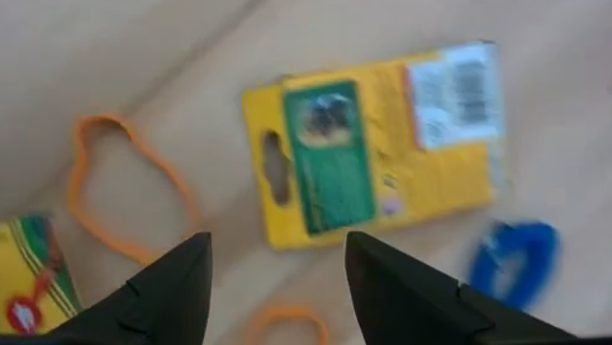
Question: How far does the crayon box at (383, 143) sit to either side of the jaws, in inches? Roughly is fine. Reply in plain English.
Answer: Measured sideways from the fingers, the position of the crayon box at (383, 143) is 2 in right.

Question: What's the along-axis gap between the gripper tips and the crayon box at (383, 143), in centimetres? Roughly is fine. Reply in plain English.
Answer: The approach depth from the fingertips to the crayon box at (383, 143) is about 7 cm.

